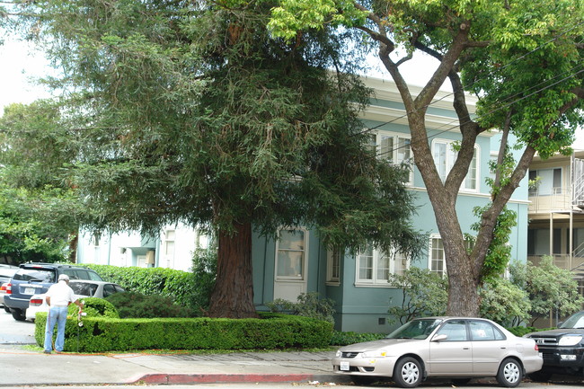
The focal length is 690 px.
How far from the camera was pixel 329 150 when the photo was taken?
59.9ft

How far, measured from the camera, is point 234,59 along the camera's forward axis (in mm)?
16203

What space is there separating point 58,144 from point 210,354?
6.16m

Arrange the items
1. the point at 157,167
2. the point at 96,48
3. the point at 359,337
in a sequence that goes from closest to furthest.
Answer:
the point at 96,48 → the point at 157,167 → the point at 359,337

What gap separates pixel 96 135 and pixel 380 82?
36.7 ft

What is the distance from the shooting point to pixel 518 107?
55.6 ft

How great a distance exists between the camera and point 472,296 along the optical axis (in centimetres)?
1634

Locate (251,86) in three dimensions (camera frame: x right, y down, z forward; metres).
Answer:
(-0.93, -2.46, 15.63)

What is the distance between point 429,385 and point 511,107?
738 cm

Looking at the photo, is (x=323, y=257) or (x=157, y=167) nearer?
(x=157, y=167)

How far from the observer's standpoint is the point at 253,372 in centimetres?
1380

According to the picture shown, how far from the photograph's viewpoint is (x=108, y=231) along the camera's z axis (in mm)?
18438

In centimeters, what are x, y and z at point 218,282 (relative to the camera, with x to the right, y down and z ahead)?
(-202, 242, 1889)

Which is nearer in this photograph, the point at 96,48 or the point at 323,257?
the point at 96,48

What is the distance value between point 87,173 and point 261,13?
5.38m

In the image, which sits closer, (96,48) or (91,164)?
(96,48)

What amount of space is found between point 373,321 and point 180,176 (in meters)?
10.5

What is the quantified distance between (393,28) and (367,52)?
96.6 inches

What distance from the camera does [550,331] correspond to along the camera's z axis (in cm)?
1666

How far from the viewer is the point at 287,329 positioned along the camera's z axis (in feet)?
59.5

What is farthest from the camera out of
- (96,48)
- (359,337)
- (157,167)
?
(359,337)

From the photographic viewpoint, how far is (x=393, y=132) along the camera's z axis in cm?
2444

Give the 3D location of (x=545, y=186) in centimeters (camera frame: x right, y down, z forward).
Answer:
(1263, -40, 3416)
